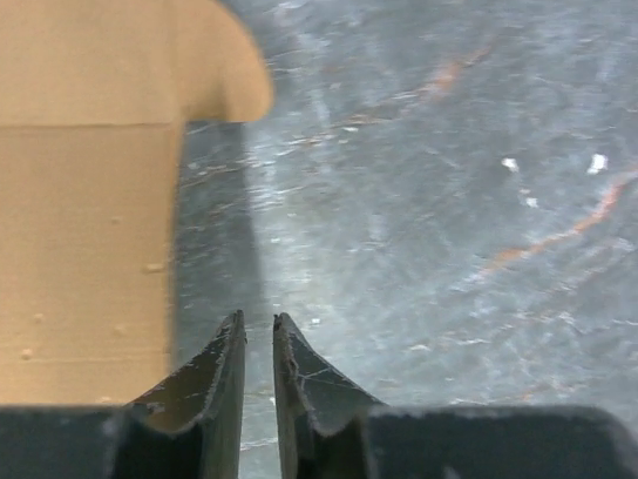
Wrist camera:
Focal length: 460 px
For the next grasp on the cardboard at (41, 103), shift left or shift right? Left.
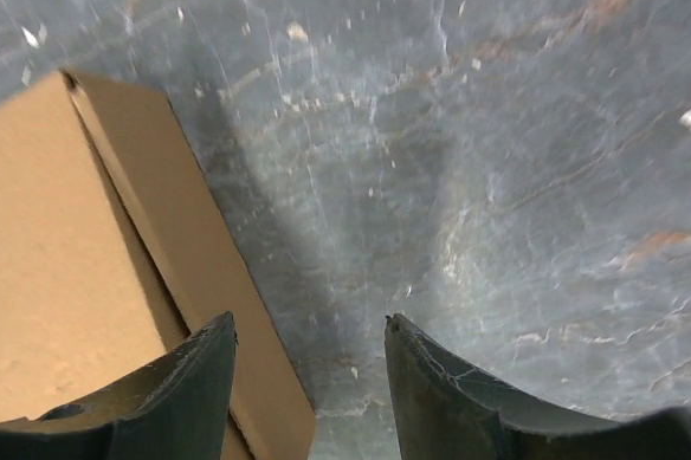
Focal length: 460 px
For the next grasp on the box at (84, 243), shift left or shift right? Left.
